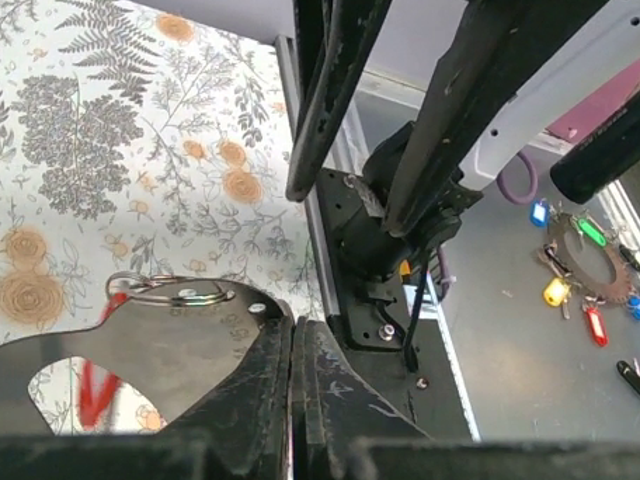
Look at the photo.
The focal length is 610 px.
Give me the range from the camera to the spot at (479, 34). About 15.2 centimeters.
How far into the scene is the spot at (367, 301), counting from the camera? About 54.1 centimeters.
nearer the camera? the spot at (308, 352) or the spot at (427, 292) The spot at (308, 352).
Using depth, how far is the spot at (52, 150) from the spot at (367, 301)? About 29.3 centimeters.
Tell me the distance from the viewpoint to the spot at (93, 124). About 52.2 centimeters.
